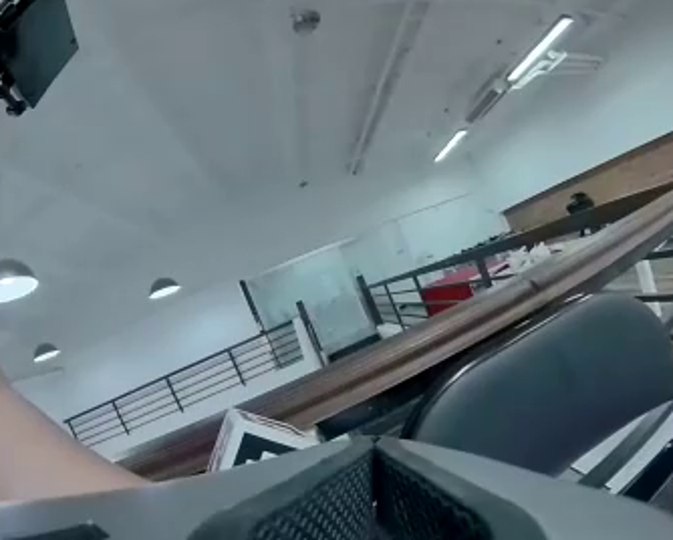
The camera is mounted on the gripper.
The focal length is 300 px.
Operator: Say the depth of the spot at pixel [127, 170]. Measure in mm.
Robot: 3556 millimetres
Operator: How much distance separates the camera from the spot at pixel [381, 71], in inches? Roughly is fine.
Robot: 134 inches
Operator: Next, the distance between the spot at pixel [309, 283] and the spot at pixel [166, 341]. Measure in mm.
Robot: 3141 millimetres
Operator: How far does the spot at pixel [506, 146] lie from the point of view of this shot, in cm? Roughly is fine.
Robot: 549 centimetres
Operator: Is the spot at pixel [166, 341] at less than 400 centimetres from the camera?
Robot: No
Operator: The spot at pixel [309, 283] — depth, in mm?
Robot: 6251 millimetres
